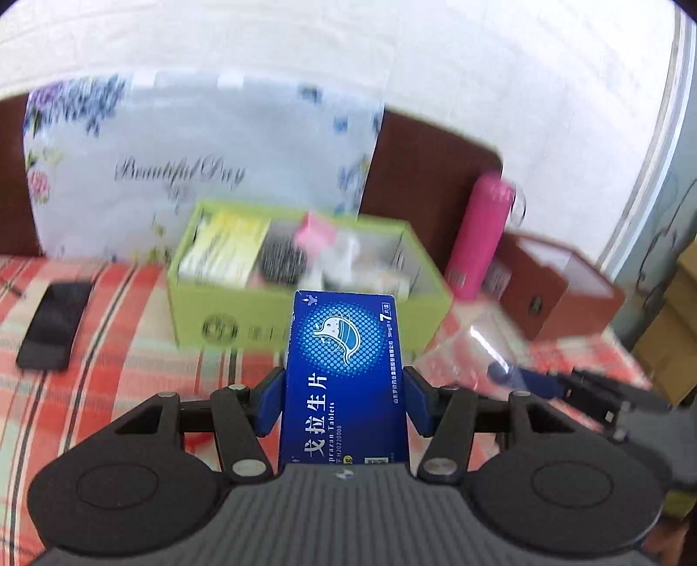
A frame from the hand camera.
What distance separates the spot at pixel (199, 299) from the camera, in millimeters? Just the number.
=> 264
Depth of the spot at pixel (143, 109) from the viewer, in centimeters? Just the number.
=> 27.6
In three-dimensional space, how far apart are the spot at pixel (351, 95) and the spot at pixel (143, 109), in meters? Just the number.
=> 0.249
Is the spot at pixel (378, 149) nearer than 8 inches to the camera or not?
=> No
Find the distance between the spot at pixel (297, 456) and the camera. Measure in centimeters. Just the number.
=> 11.5
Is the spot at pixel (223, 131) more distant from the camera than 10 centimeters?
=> Yes
